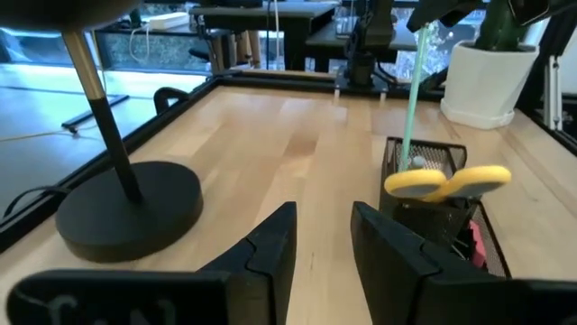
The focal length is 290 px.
how much further does the gripper need to advance to be level with the thin green stick
Use centimeters. Answer in JSON.
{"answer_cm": 20.3}

Move the jaws to point at the thin green stick: how far each way? Use centimeters. Answer in JSON. Use signs: + is right and down.
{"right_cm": 11.4, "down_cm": -6.5}

